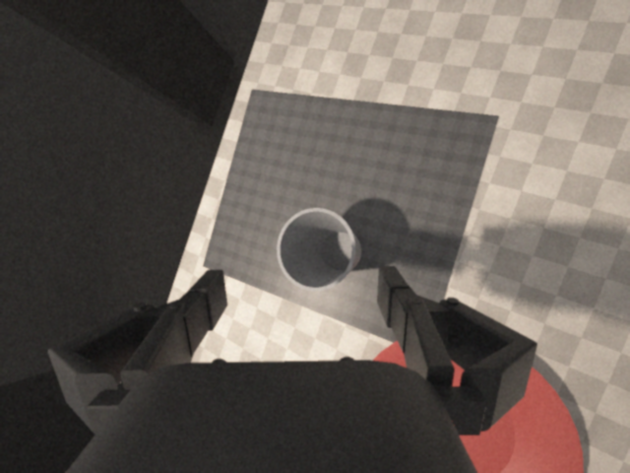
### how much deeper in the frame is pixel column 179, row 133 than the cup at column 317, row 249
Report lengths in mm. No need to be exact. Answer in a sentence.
Along the depth axis, pixel column 179, row 133 lies beyond the cup at column 317, row 249 by 1342 mm.

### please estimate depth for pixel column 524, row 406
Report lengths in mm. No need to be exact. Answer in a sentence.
In this image, the depth of pixel column 524, row 406 is roughly 243 mm.

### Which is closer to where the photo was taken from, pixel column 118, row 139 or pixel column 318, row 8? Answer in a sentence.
When pixel column 118, row 139 and pixel column 318, row 8 are compared by distance to the camera, the closer is pixel column 318, row 8.

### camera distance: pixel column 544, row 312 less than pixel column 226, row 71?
yes

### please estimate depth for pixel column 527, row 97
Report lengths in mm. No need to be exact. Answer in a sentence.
Along the camera's viewing axis, pixel column 527, row 97 is 268 mm out.

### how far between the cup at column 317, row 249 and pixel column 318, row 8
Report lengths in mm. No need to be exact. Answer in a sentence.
The real-world distance between the cup at column 317, row 249 and pixel column 318, row 8 is approximately 310 mm.

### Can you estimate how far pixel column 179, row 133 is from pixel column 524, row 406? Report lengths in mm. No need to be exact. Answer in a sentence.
From pixel column 524, row 406 to pixel column 179, row 133 it is 1897 mm.

